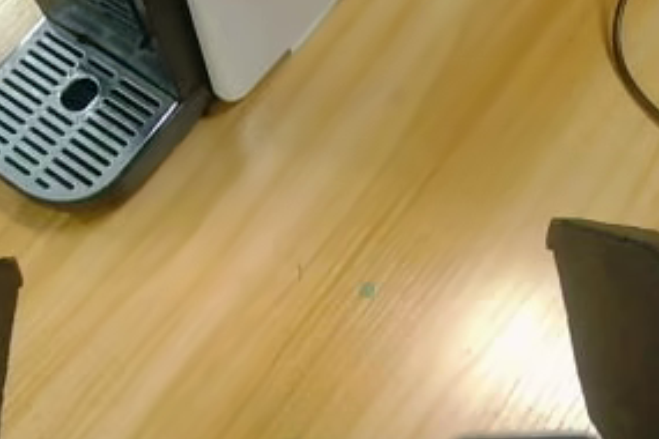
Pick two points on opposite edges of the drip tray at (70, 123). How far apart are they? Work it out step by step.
Real span ≈ 7.4 cm
Edge pixels: (23, 190), (116, 60)
Span in pixels = √((116 - 23)² + (190 - 60)²) = 160 px
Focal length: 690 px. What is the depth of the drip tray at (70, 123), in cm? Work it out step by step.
Distance from the camera = focal length · real span / span in pixels = 690 · 7.4 / 160 = 31.9 cm
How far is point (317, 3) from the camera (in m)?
0.334
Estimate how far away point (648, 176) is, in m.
0.313
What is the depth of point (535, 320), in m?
0.298
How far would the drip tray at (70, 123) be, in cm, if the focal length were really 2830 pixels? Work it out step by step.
Distance from the camera = focal length · real span / span in pixels = 2830 · 7.4 / 160 = 130.9 cm
